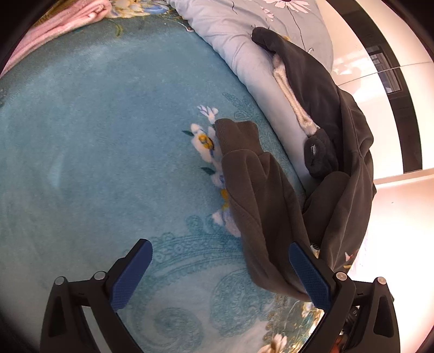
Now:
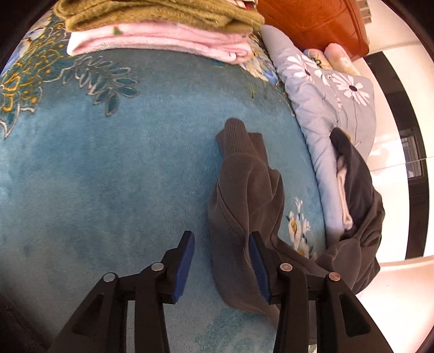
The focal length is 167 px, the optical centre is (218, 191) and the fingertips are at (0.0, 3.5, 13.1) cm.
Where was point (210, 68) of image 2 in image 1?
[68, 38]
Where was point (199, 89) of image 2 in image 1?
[50, 63]
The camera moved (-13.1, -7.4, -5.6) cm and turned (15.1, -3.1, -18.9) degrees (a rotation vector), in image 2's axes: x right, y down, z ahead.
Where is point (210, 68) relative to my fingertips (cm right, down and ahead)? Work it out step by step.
Same point in image 1: (68, 38)
Lens distortion: too large to triangulate
Depth by eye ≈ 21.6 cm
Right of the camera ≈ -1.4 cm
Down from the camera ≈ -19.8 cm
From the fingertips = (right, down, depth) - fingertips = (-1.4, -19.8, 21.6) - (0.0, 3.5, 13.1) = (-1.4, -23.3, 8.5) cm
Between the fingers? no
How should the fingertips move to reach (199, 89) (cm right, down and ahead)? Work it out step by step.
Same point in image 1: (50, 63)
Lens distortion: too large to triangulate
Depth by eye ≈ 19.4 cm
Right of the camera ≈ -2.7 cm
Down from the camera ≈ -13.7 cm
From the fingertips = (right, down, depth) - fingertips = (-2.7, -13.7, 19.4) - (0.0, 3.5, 13.1) = (-2.7, -17.2, 6.3) cm
Between the fingers? no
